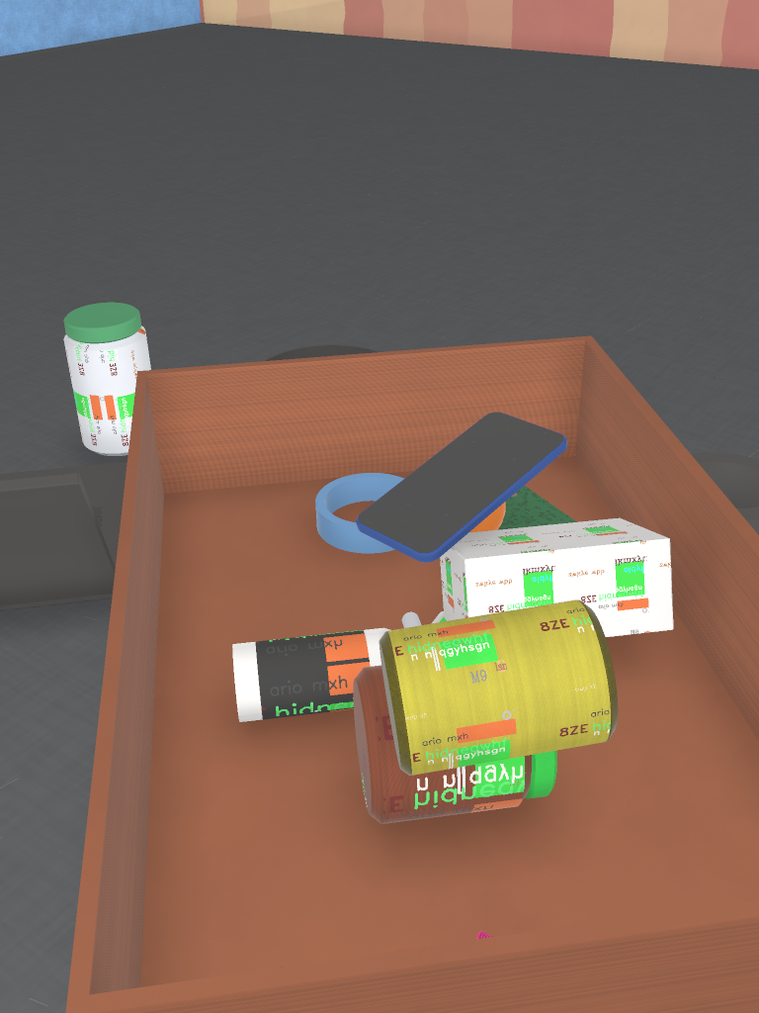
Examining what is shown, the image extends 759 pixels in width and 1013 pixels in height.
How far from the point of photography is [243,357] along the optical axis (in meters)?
1.230

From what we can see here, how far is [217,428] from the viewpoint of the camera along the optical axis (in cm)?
93.7

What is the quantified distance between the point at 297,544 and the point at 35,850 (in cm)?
34.1

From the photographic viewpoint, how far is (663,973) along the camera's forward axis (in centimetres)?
44.2

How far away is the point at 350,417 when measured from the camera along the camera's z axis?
0.951 meters

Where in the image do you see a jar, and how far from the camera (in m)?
(106, 372), 0.980 m

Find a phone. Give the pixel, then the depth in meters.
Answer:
(461, 486), 0.768 meters

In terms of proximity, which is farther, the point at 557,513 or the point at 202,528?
the point at 202,528

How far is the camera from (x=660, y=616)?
28.16 inches

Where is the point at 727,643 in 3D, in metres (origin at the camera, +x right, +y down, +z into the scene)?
(0.233, 0.091, 0.712)

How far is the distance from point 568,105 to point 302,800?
2.143 metres

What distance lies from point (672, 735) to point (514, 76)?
7.962 ft

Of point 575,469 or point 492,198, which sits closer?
point 575,469

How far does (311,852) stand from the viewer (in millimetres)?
611

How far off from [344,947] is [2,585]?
38.2cm

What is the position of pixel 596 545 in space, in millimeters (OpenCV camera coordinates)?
(143, 26, 704)

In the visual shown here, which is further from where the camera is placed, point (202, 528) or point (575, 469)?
point (575, 469)

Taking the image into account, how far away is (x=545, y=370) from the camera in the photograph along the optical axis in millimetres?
956

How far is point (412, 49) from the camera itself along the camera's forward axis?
3.173m
